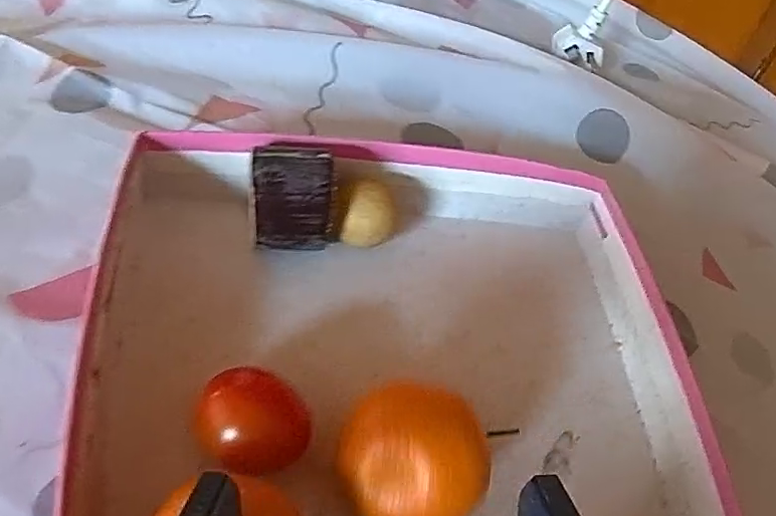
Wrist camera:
Operator: Left or right: which way does the tray at (513, 291) travel to reach the red tomato at (250, 419) in this shot?
A. right B. left
Robot: B
Operator: Against the red tomato at (250, 419), is the tray at (513, 291) down or up in the picture?
A. down B. up
Robot: B
Operator: Fingers open to 2.3 inches. Is the red tomato at (250, 419) narrow enough for them?
A. Yes B. No
Robot: A
Operator: If the tray at (513, 291) were pushed to the red tomato at (250, 419), would it move closer to the viewer or farther from the viewer?
A. closer B. farther
Robot: A
